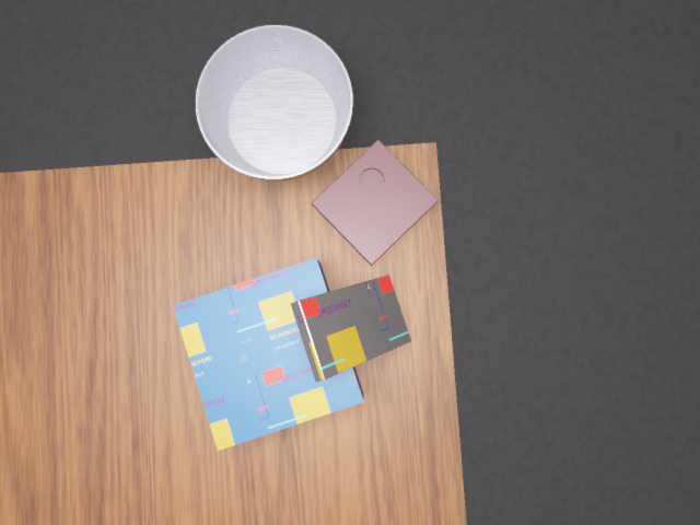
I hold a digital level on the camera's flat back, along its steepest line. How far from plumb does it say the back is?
86 deg
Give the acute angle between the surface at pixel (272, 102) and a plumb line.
90 deg
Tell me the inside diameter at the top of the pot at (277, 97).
4.0 in
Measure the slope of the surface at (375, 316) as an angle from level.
48 deg
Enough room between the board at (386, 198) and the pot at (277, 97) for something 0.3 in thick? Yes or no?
yes
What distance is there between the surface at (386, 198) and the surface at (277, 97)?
4.3 in
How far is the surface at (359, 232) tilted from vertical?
90 deg
